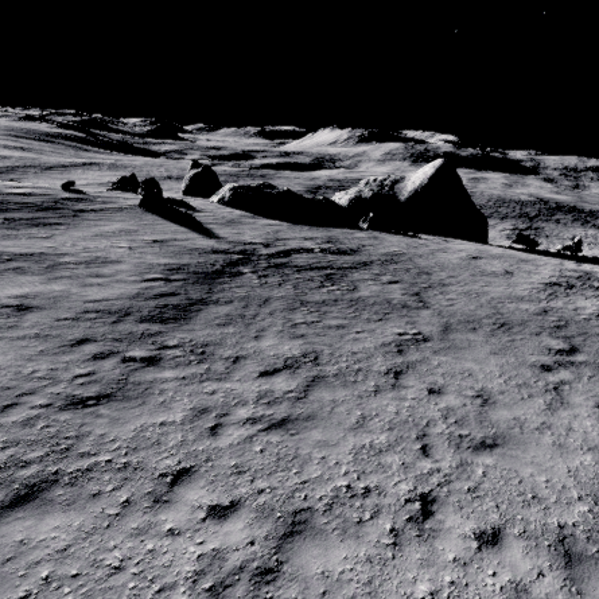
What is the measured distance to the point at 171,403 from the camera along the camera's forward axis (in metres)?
9.46

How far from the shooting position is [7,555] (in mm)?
6155

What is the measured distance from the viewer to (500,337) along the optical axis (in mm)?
13682

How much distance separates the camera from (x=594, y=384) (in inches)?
442

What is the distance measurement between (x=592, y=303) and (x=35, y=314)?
20436 mm

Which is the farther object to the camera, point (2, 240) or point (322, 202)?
point (322, 202)

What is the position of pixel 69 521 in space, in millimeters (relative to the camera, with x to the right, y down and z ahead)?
(-3291, 3178, 6667)

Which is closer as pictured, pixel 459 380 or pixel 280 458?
pixel 280 458

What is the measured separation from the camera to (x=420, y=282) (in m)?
18.3

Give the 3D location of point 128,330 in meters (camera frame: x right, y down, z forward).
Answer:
(-4.72, 0.82, 12.44)

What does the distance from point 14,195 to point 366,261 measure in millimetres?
20709

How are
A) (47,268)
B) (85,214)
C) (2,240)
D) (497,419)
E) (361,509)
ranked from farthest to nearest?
(85,214), (2,240), (47,268), (497,419), (361,509)

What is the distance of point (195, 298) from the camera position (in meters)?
14.9

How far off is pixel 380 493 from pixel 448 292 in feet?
38.0

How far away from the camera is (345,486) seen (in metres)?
7.50

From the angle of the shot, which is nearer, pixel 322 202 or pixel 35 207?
pixel 35 207

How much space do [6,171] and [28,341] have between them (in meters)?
71.8

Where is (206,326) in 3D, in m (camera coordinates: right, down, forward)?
(-2.70, 0.76, 13.03)

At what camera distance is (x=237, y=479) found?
7.55 meters

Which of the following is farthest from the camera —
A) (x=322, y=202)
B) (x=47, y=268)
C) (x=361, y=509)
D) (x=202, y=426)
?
(x=322, y=202)

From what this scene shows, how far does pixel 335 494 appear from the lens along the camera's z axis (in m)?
7.33

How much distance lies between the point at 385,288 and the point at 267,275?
15.8 feet

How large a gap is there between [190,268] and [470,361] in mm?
11119
